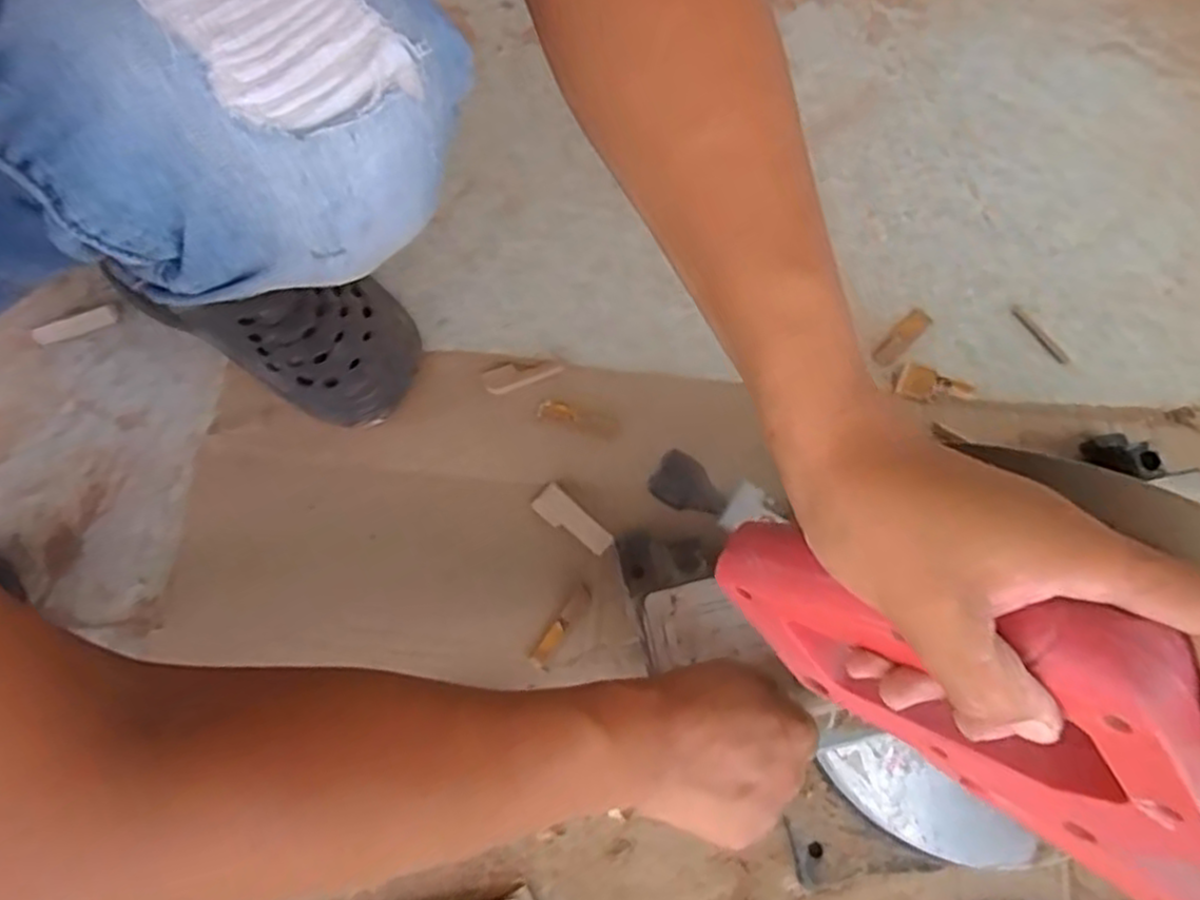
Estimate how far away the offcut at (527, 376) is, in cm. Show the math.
Edge pixels: (487, 391), (560, 363)
Physical size ≈ 6.8 cm
Size in pixels = √((560 − 487)² + (391 − 363)²) = 78 px
Focal length ≈ 760 px
Depth = focal length × physical size / size in pixels = 760 × 6.8 / 78 = 66.3 cm
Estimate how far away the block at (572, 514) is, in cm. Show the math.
Edge pixels: (540, 492), (604, 552)
Physical size ≈ 7.1 cm
Size in pixels = √((604 − 540)² + (552 − 492)²) = 88 px
Depth = focal length × physical size / size in pixels = 760 × 7.1 / 88 = 61.3 cm
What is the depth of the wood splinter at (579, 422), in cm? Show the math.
Edge pixels: (539, 404), (621, 430)
Physical size ≈ 7.3 cm
Size in pixels = √((621 − 539)² + (430 − 404)²) = 86 px
Depth = focal length × physical size / size in pixels = 760 × 7.3 / 86 = 64.5 cm
